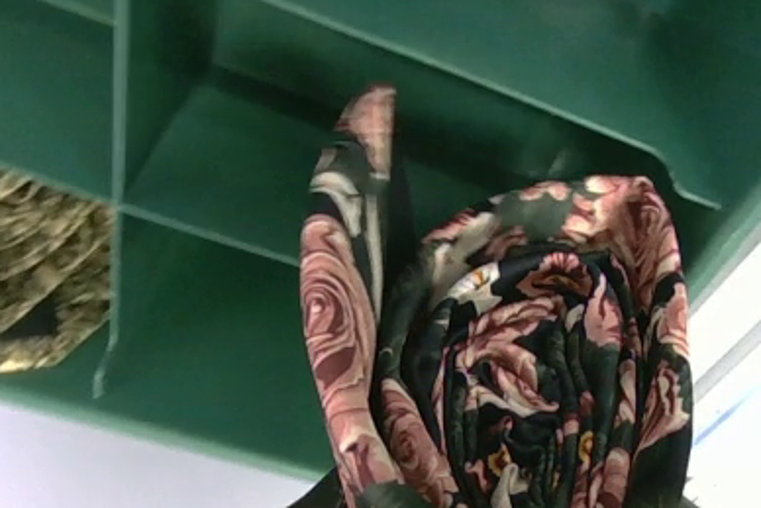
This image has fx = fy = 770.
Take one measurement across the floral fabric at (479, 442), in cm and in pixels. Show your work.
Physical size ≈ 4.6 cm
Endpoints: (334, 451), (688, 430)
Size in pixels = √((688 − 334)² + (451 − 430)²) = 355 px
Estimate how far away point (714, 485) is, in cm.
34.6
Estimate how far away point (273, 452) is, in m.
0.219
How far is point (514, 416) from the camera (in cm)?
11.4
